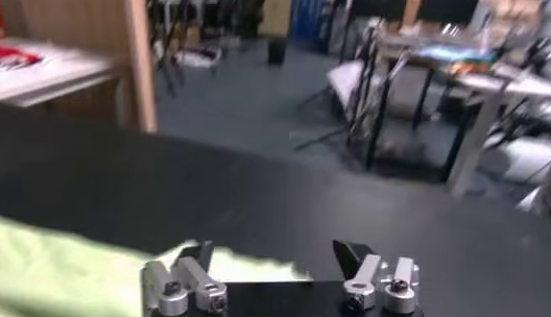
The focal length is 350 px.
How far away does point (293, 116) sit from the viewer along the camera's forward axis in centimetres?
319.7

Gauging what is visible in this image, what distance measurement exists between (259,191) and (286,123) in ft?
8.346

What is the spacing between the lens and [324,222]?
1.458ft

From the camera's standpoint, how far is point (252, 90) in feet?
12.673

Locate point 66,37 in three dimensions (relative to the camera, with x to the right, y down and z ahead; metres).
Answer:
(-0.910, -0.528, 1.451)

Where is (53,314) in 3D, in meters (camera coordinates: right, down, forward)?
(-0.185, 0.130, 0.271)

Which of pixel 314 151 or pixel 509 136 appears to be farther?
pixel 314 151

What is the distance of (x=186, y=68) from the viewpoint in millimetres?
4450

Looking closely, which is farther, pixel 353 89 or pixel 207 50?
pixel 207 50

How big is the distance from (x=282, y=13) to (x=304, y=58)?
2370mm

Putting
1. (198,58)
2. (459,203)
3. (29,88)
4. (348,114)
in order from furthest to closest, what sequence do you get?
1. (198,58)
2. (348,114)
3. (29,88)
4. (459,203)

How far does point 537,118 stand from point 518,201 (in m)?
1.158

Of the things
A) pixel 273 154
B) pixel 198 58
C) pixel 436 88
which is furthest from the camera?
pixel 198 58

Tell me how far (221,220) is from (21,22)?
1.591 metres

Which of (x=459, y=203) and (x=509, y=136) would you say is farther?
(x=509, y=136)

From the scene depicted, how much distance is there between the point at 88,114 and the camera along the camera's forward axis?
1.518 metres

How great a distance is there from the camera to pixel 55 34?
4.741 feet

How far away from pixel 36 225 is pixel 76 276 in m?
0.122

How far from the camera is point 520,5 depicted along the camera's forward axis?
5.837 m

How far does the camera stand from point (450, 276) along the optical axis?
0.381 m

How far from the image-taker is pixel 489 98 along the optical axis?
1.371m

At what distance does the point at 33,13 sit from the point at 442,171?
7.854ft

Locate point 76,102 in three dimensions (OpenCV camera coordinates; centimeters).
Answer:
(-89.8, -25.2, 150.5)
